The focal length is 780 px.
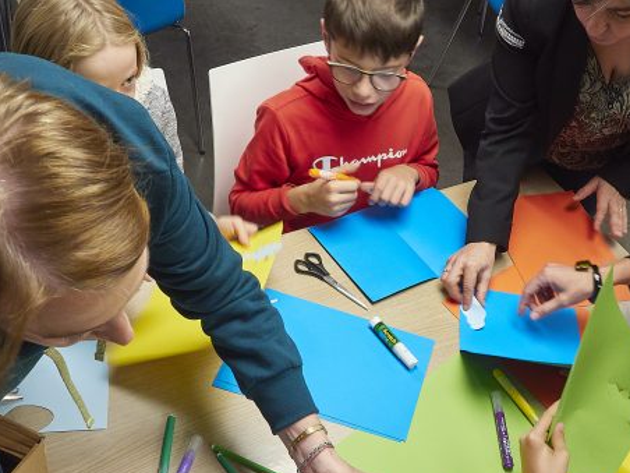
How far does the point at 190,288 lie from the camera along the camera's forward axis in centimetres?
115

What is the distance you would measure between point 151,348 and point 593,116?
1135 millimetres

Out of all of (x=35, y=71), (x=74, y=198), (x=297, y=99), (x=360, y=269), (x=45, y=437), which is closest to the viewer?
(x=74, y=198)

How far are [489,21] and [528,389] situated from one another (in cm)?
316

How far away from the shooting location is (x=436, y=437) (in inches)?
48.8

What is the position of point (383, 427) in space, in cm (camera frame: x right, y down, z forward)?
(11, 31, 124)

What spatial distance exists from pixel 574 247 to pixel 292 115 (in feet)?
2.22

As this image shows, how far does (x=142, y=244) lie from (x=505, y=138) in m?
1.15

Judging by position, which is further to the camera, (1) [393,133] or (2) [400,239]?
(1) [393,133]

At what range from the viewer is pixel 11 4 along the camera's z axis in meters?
2.89

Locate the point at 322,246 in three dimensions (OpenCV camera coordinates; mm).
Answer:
(16, 20, 1543)

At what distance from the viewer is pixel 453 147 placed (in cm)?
329

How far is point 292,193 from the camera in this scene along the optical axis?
1645 mm

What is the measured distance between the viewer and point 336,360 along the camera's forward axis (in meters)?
1.33

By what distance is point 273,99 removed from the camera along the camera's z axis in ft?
5.77

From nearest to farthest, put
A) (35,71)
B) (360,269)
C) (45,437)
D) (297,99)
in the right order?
(35,71)
(45,437)
(360,269)
(297,99)

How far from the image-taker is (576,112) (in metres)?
1.80

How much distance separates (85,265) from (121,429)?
0.56m

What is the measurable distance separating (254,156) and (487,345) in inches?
28.0

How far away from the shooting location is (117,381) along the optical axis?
1.27 m

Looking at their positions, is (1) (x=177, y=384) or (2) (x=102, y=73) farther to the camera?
(2) (x=102, y=73)

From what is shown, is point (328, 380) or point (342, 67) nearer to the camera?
point (328, 380)

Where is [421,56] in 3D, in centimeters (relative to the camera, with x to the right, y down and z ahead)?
(52, -87, 381)
